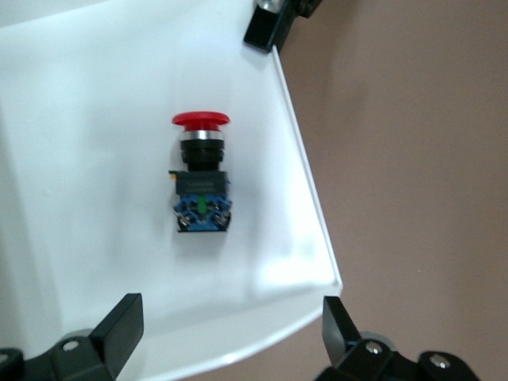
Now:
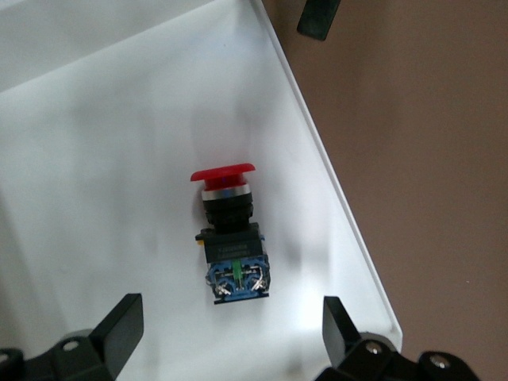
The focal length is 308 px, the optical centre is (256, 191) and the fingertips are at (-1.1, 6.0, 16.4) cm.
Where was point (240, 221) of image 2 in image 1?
[211, 162]
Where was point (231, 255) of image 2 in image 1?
[198, 190]
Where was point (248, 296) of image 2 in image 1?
[209, 229]
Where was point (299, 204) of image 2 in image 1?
[265, 160]
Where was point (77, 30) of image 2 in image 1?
out of view
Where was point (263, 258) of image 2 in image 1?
[226, 197]
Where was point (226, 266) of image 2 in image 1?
[192, 199]
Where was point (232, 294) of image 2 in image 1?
[195, 225]
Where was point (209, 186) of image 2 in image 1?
[187, 128]
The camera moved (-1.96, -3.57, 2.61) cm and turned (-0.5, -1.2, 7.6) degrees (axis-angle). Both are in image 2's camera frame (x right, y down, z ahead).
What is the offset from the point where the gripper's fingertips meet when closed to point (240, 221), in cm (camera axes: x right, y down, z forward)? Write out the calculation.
In image 1: (211, 162)
Lens distortion: small
Corrected for the turn = (211, 162) rotated by (0.5, 1.2, -7.6) degrees = (214, 165)
Disparity in y = 165 - 221 = -56 px
Pixels from centre = 165 - 191 = -26 px
Depth = (focal length * move down - pixels from centre * move ahead) / disparity = (308 * (-3.57) - (-26) * 2.61) / (-56) = (-1099.56 - (-67.86)) / (-56) = -1031.7 / (-56) = 18.4 cm
Right of the camera = (x - centre x) * depth / focal length = (240 - 256) * 18.4 / 308 = -1.0 cm
Down from the camera = (y - centre y) * depth / focal length = (221 - 191) * 18.4 / 308 = 1.8 cm
Offset = (right, down, depth) - fingertips = (-1.0, 1.8, 18.4) - (-1.1, 6.0, 16.4) = (0.1, -4.2, 2.0) cm
Would closing now pinch that exact spot? no
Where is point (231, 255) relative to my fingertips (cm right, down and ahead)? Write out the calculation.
In image 1: (198, 190)
Lens distortion: small
Corrected for the turn = (198, 190) rotated by (0.5, 1.2, -7.6) degrees = (205, 195)
Disparity in y = 195 - 255 = -60 px
Pixels from centre = 195 - 191 = 4 px
Depth = (focal length * move down - pixels from centre * move ahead) / disparity = (308 * (-3.57) - 4 * 2.61) / (-60) = (-1099.56 - 10.44) / (-60) = -1110 / (-60) = 18.5 cm
Right of the camera = (x - centre x) * depth / focal length = (231 - 256) * 18.5 / 308 = -1.5 cm
Down from the camera = (y - centre y) * depth / focal length = (255 - 191) * 18.5 / 308 = 3.8 cm
Offset = (right, down, depth) - fingertips = (-1.5, 3.8, 18.5) - (-1.1, 6.0, 16.4) = (-0.4, -2.2, 2.1) cm
Would closing now pinch that exact spot? no
